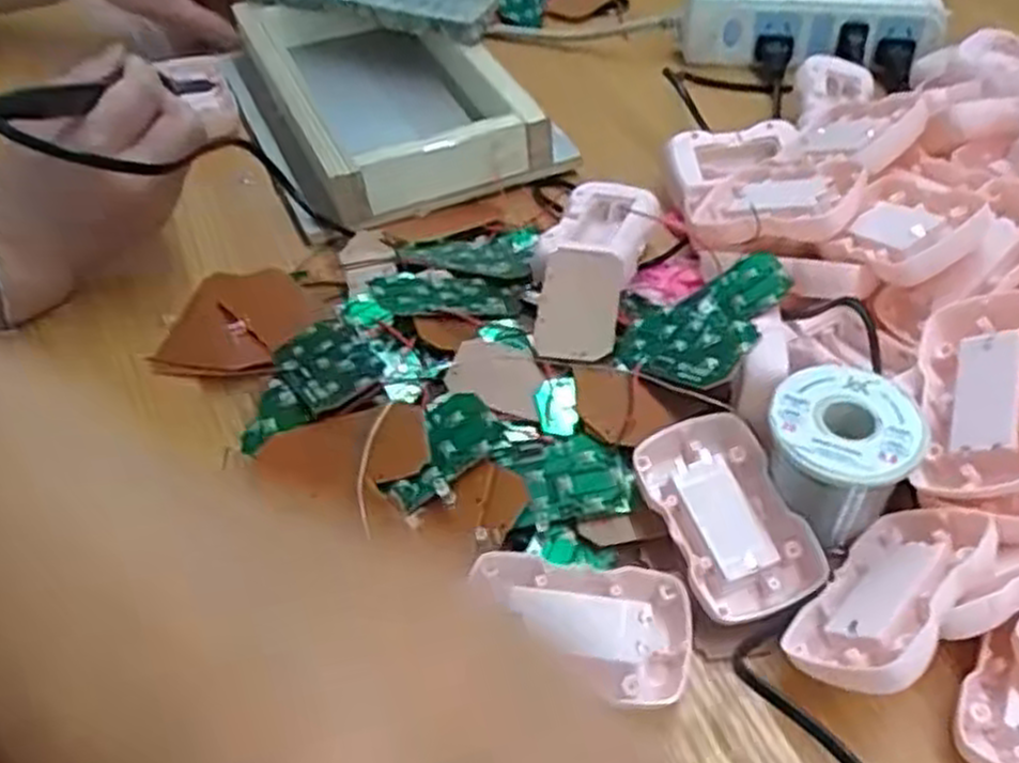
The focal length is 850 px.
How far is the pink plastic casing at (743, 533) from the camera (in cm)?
36.0
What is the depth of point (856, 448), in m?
0.334
